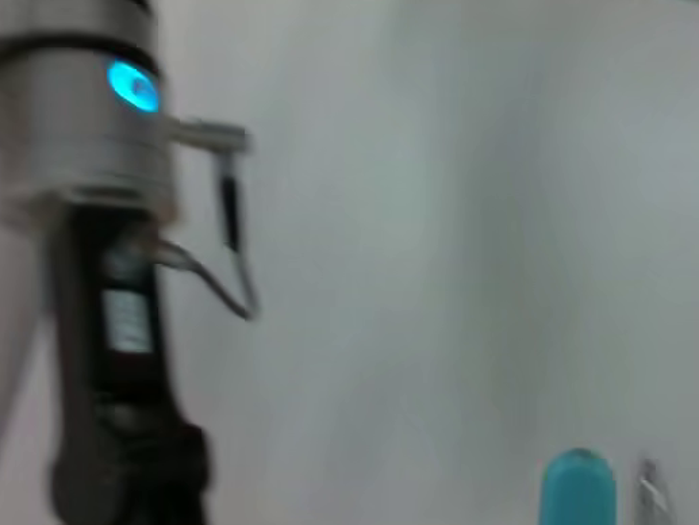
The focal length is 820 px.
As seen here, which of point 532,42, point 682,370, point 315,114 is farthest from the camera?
point 315,114

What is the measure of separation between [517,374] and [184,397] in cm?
19.9

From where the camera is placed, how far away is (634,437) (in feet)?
1.03

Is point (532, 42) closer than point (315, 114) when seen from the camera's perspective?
Yes

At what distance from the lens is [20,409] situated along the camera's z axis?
0.54 m

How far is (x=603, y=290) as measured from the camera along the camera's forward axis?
1.076ft

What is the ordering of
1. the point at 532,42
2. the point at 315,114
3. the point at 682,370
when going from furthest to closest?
the point at 315,114, the point at 532,42, the point at 682,370

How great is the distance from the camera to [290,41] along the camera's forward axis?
43.3 cm

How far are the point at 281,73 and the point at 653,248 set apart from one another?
8.39 inches

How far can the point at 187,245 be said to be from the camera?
0.47 meters

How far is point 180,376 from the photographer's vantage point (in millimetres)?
462

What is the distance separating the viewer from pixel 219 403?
17.42 inches

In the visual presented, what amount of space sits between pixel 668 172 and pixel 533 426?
11.5 cm

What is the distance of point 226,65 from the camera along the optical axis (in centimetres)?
45.8

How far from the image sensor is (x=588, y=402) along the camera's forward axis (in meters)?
0.33

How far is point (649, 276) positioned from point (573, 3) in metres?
0.12

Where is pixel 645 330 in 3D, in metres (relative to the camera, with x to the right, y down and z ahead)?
(0.114, 0.026, 0.317)

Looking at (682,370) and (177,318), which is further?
(177,318)

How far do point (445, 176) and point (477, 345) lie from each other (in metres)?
0.08

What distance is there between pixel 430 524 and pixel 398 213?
0.467ft

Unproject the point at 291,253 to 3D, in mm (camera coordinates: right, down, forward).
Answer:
(-30, -4, 422)

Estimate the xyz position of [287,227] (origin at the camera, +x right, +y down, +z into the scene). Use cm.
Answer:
(-3.2, -1.8, 42.5)

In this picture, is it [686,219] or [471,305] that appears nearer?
[686,219]
